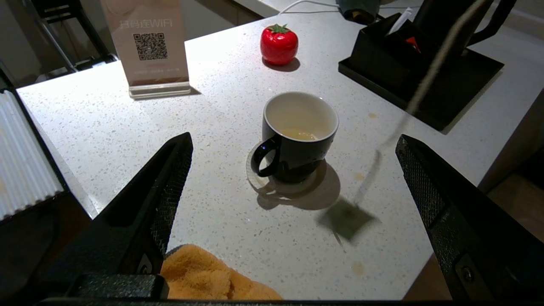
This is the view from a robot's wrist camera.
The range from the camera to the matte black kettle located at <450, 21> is 56.6 centimetres.
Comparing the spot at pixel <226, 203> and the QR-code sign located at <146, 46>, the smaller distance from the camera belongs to the spot at pixel <226, 203>.
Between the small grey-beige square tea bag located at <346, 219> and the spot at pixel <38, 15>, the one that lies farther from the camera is the spot at pixel <38, 15>.
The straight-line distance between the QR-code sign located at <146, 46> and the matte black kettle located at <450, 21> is 59.3 centimetres.
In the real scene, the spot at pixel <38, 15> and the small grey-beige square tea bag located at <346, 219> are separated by 132.0 centimetres, point to point.
